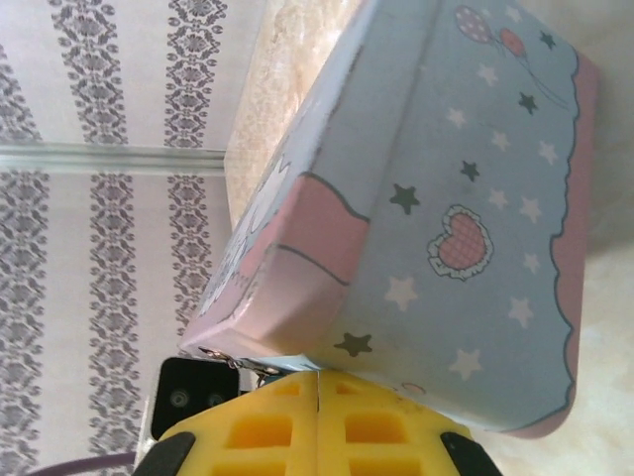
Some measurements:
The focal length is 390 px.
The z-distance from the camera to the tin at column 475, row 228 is 3 in.
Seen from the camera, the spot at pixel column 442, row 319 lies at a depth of 3 in.
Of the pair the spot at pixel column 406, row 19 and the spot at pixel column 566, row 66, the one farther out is the spot at pixel column 566, row 66.
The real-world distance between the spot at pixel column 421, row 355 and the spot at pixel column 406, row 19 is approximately 3 in.
